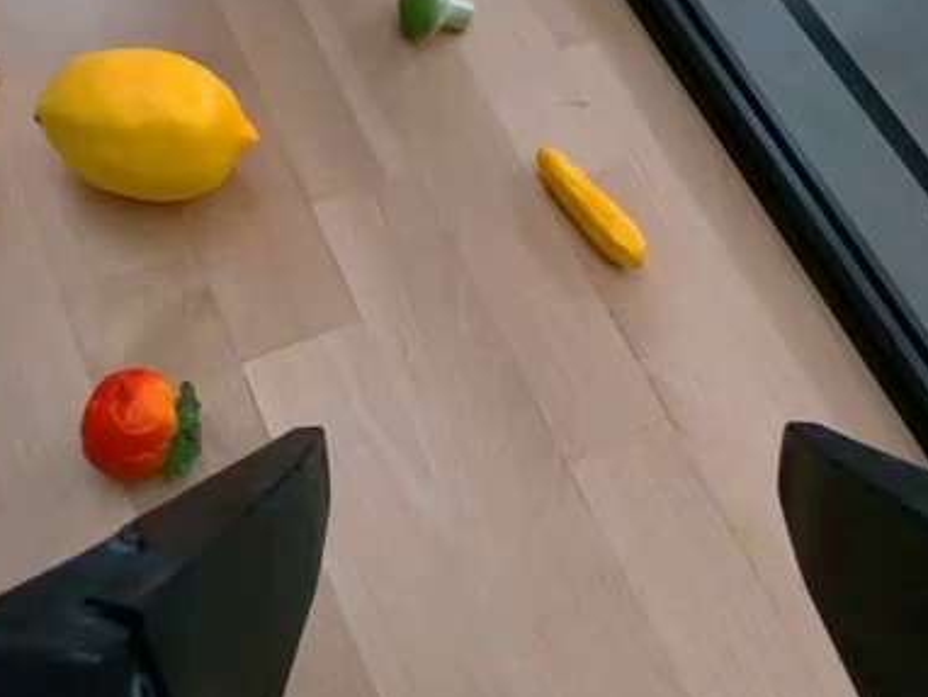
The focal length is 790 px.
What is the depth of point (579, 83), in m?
0.37
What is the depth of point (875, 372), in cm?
33.9
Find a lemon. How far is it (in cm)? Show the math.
Pixel: (146, 127)
Opposite edges: (95, 185), (193, 62)
Span in pixels = √((193 − 95)² + (185 − 62)²) = 157 px
Real span ≈ 5.4 cm
Depth = focal length × real span / span in pixels = 790 × 5.4 / 157 = 27.2 cm
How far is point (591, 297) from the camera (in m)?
0.32
